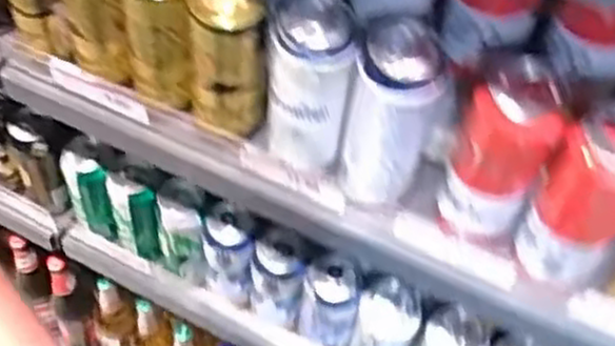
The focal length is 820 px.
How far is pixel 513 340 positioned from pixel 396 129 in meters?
0.34

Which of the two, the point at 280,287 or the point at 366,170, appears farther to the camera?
the point at 280,287

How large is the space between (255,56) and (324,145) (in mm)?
98

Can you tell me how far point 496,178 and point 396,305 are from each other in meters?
0.29

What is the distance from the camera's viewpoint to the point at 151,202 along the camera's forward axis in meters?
0.97

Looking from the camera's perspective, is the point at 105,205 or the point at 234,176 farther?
the point at 105,205

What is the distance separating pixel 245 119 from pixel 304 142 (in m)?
0.08

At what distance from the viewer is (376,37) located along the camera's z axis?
64.6cm

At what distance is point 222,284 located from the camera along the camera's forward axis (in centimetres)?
102.3

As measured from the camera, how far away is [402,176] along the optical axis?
69.0 centimetres

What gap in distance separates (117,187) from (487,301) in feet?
1.50

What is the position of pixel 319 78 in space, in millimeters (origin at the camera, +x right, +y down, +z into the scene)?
(8, -73, 640)

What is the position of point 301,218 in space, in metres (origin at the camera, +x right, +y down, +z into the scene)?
(-0.006, 0.042, 0.757)

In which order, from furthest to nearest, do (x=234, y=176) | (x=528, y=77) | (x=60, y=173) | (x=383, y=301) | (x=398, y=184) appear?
(x=60, y=173) → (x=383, y=301) → (x=234, y=176) → (x=398, y=184) → (x=528, y=77)

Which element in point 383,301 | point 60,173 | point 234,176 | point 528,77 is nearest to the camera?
point 528,77

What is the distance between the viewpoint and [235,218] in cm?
93.8

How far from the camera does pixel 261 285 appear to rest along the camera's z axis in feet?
3.13

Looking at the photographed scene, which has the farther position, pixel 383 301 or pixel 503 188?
pixel 383 301

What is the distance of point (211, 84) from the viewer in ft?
2.33

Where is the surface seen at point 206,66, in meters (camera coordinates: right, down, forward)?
(-0.085, -0.090, 0.691)

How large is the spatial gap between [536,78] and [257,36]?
21.3 cm

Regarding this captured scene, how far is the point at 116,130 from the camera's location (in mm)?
797

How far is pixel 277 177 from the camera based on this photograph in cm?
73.9
